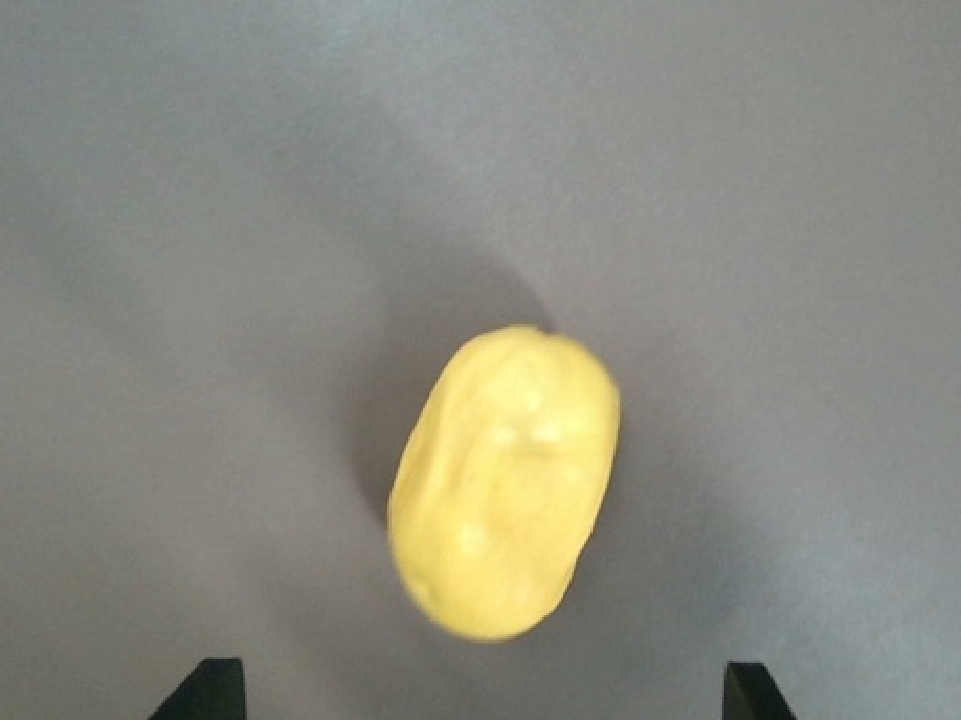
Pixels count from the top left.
Prompt: Am I right that the potato is wider than 4.8 in? (yes/no)
Response: no

Prompt: At what distance from the camera does the potato appear? [inches] Just the number.
Response: 7.3

Prompt: How much length does the potato have? [inches] Just the number.
Response: 3.1

